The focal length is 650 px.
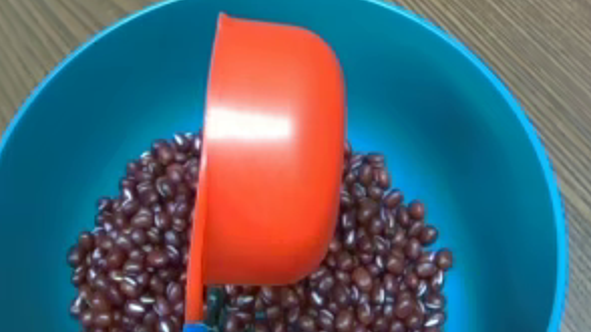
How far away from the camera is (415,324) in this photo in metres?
0.223

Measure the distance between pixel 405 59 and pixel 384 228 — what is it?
0.061m

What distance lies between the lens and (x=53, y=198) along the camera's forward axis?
21.8cm

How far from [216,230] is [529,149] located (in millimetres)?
105

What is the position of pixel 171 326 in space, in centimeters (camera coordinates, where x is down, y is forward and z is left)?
(5.3, 21.3, 4.1)

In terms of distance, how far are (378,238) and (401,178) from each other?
27 millimetres

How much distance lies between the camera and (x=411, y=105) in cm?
23.6

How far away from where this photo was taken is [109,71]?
0.734 feet

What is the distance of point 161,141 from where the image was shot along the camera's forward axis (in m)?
0.253

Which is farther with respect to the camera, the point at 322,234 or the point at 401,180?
the point at 401,180

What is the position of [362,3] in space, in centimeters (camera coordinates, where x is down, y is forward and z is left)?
(-5.4, 21.9, -2.2)

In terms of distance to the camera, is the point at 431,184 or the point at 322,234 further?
the point at 431,184

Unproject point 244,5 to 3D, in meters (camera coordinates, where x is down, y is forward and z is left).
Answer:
(-0.056, 0.225, 0.018)

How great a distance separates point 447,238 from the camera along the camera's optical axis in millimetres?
237

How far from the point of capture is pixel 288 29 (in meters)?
0.148

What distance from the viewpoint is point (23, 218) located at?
20.3 cm

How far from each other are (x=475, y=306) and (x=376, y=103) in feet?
0.258

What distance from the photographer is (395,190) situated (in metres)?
0.252

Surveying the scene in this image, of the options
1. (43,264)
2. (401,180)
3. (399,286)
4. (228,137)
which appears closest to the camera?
(228,137)

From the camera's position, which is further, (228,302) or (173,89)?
(173,89)

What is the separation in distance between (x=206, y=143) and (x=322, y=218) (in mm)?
29

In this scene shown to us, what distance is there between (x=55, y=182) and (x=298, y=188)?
0.121 m

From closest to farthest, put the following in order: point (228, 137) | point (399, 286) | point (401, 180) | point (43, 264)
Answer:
1. point (228, 137)
2. point (43, 264)
3. point (399, 286)
4. point (401, 180)
